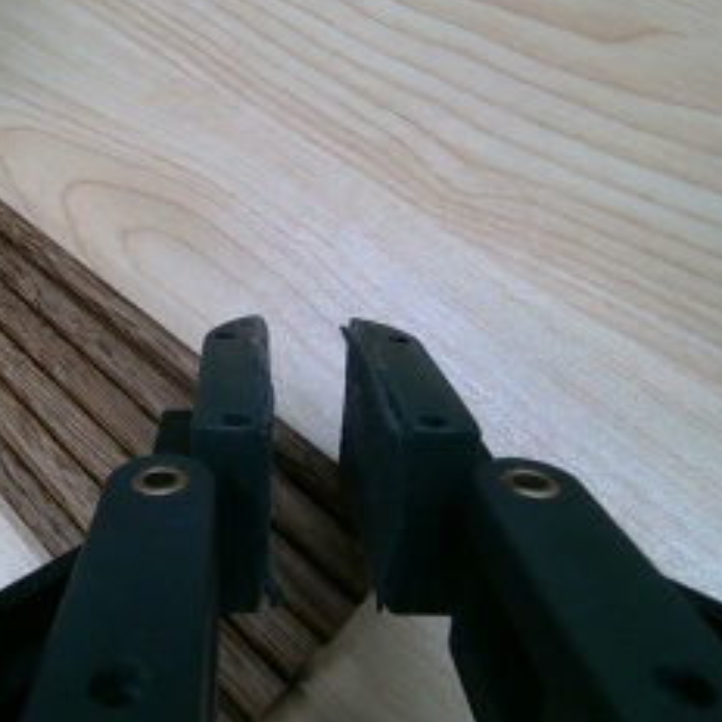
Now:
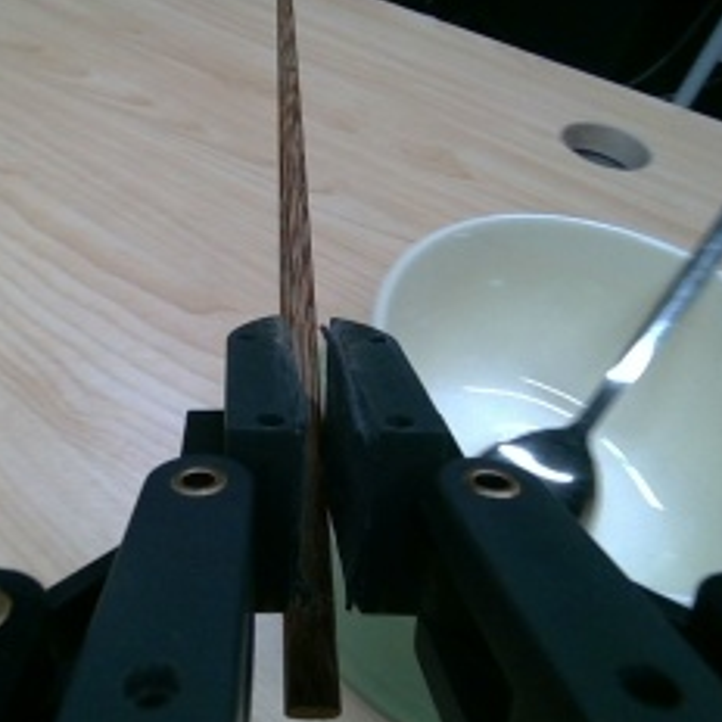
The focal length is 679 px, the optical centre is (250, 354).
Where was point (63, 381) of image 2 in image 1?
[427, 147]
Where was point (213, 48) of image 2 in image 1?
out of view
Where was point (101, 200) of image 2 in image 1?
out of view
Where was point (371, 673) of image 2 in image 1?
out of view
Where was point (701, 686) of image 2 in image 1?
on the gripper
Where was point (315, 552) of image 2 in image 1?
on the gripper
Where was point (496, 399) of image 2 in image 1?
out of view
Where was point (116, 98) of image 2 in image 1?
out of view
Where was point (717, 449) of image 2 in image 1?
out of view
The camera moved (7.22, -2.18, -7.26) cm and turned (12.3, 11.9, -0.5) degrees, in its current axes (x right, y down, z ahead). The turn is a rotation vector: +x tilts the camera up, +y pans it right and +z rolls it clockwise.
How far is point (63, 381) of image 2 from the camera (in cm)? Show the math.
Match in image 1: (427, 147)
Lens distortion: small
Corrected for the turn = (427, 147) rotated by (-12.3, -11.9, 0.5) degrees = (279, 304)
Parallax in x = 279 - 63 = 216 px
Pixels from centre = 279 - 250 = 29 px
Depth = (focal length · move right - pixels from centre · move ahead) / parallax = (679 · 7.22 - 29 · (-7.26)) / 216 = (4902.38 - (-210.54)) / 216 = 5112.92 / 216 = 23.7 cm
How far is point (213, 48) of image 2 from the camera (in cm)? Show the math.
Match in image 1: out of view, so can't triangulate
Depth by eye ≈ 42.2 cm
